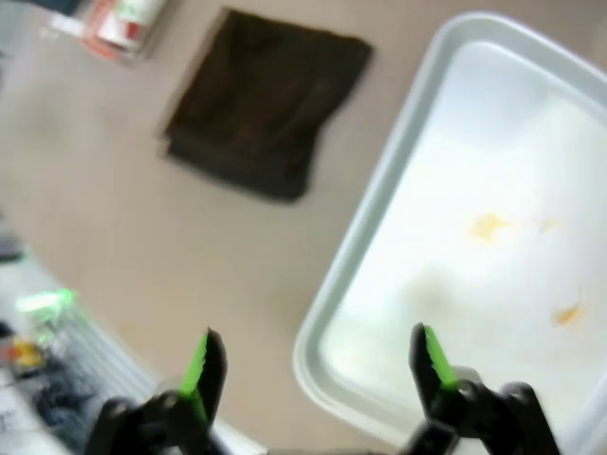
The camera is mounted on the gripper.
Report the depth value at the spot at pixel (x=338, y=144). In millimetres, please. Reply in plain English. -> The camera sees the spot at pixel (x=338, y=144) at a depth of 278mm.
the spot at pixel (x=447, y=140) or the spot at pixel (x=314, y=429) nearer to camera
Reply in plain English. -> The nearer to the camera, of the spot at pixel (x=447, y=140) and the spot at pixel (x=314, y=429), is the spot at pixel (x=447, y=140).
In terms of depth, which comes first from the camera: the spot at pixel (x=506, y=402) or the spot at pixel (x=341, y=279)? Reply in plain English. -> When the spot at pixel (x=506, y=402) and the spot at pixel (x=341, y=279) are compared by distance to the camera, the closer is the spot at pixel (x=506, y=402).
How far would I have to move to get from the spot at pixel (x=338, y=144) to the spot at pixel (x=341, y=279) in a straight line? In millimetres, please. Reply in plain English. -> A string stretched from the spot at pixel (x=338, y=144) to the spot at pixel (x=341, y=279) would measure 109mm.
